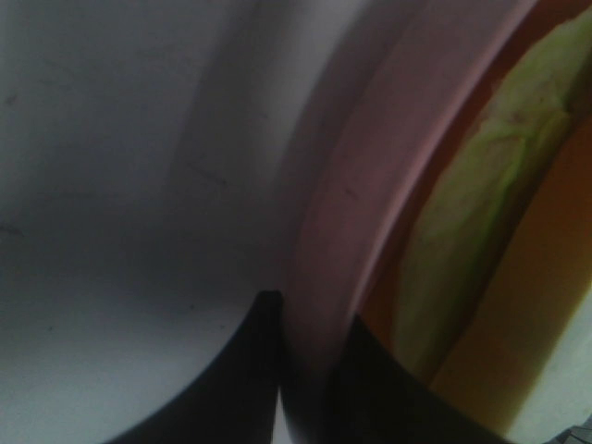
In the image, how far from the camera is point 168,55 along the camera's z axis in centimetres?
9.3

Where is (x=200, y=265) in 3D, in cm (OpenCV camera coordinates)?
(-2.4, 1.6, 11.9)

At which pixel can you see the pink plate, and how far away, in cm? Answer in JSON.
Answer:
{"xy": [370, 185], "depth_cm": 7.4}

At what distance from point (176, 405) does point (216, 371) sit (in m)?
0.011

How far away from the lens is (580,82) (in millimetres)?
99

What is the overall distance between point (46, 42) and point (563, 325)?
0.115 meters

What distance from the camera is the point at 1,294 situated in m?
0.096

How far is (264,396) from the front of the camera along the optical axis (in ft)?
0.234

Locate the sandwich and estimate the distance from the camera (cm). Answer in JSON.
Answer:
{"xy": [490, 232], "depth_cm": 10.8}

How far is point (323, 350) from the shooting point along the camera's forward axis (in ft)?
0.279

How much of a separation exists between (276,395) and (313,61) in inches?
3.00

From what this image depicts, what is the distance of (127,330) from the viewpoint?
0.379 ft

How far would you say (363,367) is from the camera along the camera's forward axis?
3.17 inches

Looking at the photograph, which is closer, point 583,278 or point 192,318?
point 583,278

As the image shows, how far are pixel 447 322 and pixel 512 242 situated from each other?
0.025m

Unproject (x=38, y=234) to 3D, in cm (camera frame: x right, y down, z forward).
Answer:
(-5.2, 0.6, 9.5)

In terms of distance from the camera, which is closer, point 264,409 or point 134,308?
point 264,409

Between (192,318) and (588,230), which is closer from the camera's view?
(588,230)

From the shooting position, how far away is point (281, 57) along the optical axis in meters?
0.106
